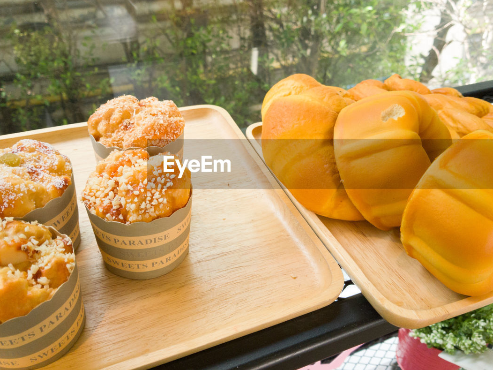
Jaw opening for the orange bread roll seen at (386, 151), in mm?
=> 90 millimeters.
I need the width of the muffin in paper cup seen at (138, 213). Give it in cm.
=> 6.6 centimeters.
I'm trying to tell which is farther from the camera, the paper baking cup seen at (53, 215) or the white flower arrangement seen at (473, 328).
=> The white flower arrangement.
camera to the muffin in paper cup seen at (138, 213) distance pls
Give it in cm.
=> 31.4 centimeters.
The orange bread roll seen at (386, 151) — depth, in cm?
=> 32.7 centimeters.
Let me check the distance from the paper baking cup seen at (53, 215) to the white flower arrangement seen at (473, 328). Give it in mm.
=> 329 millimeters.
